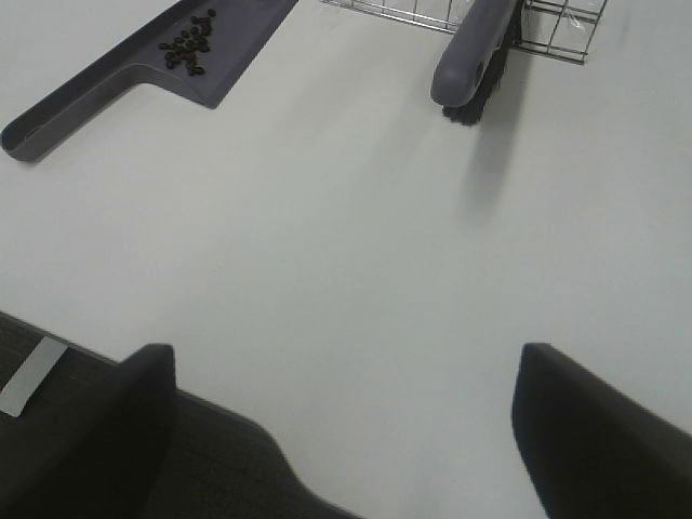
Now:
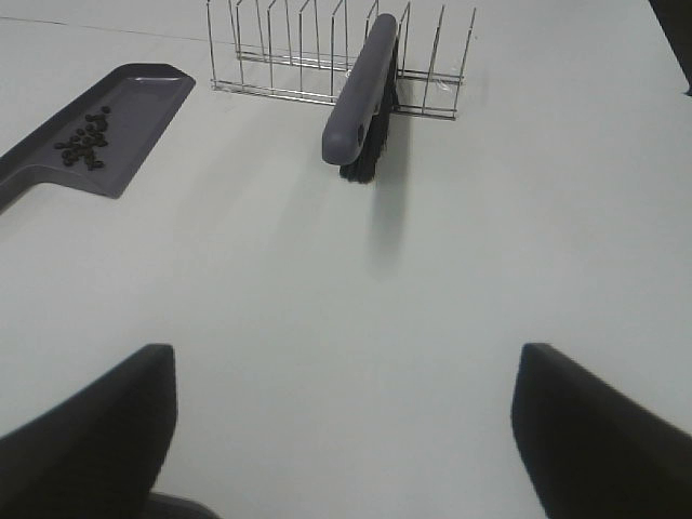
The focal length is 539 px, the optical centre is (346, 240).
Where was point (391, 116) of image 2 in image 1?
[511, 52]
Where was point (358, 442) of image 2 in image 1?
[422, 398]
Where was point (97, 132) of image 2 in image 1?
[201, 36]
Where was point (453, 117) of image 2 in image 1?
[582, 61]
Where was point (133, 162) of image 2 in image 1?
[233, 73]
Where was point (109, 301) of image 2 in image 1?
[196, 213]
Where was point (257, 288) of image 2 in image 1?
[341, 223]
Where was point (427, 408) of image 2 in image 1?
[500, 377]
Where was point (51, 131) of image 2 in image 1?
[157, 30]
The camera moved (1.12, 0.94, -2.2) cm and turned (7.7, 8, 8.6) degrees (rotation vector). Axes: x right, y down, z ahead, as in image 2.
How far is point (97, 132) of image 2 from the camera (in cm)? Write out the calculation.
Same point in image 1: (201, 36)
Lens distortion: small
Without the rotation = (201, 36) rotated by (-7.7, -8, -8.6) degrees = (100, 136)
Disparity in y = 136 - 132 = 4 px, too small to triangulate
Depth: about 58.9 cm
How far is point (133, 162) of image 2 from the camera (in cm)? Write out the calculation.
Same point in image 1: (233, 73)
Lens distortion: small
Without the rotation = (233, 73) rotated by (-7.7, -8, -8.6) degrees = (137, 169)
Disparity in y = 169 - 162 = 7 px, too small to triangulate
Depth: about 56.0 cm
